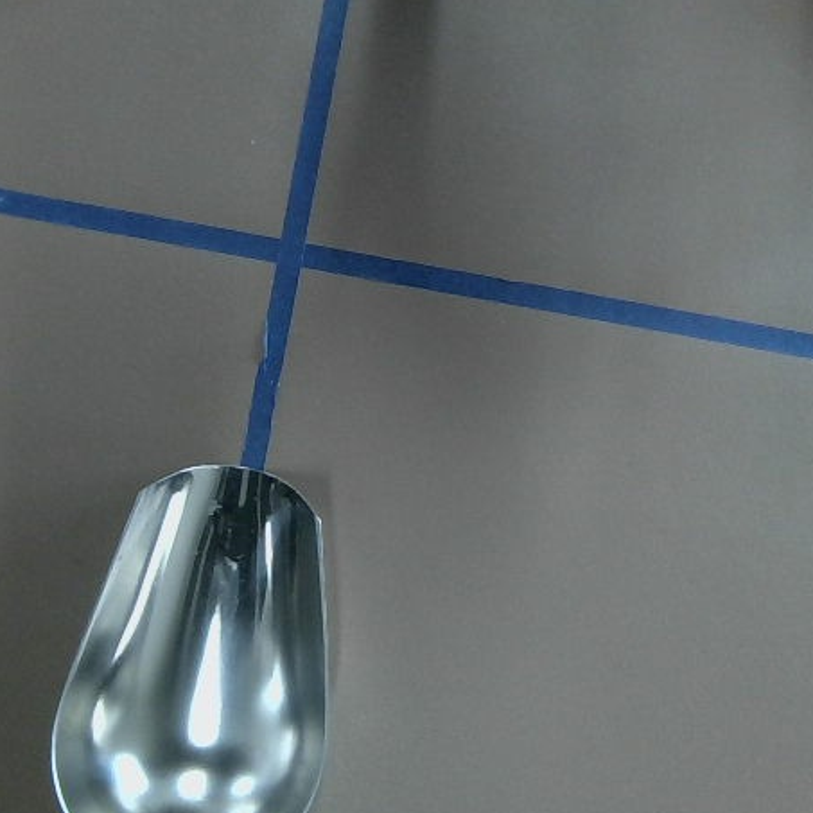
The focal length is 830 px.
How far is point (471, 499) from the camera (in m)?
0.340
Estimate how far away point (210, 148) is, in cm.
33.7
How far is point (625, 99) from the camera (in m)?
0.342
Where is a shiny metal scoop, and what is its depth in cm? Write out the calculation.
Location: (189, 745)
Endpoints: (76, 660), (325, 660)
Size in pixels = 325 - 76 = 249 px
Actual size: about 9.2 cm
Distance from the camera = focal length * actual size / size in pixels = 830 * 9.2 / 249 = 30.7 cm
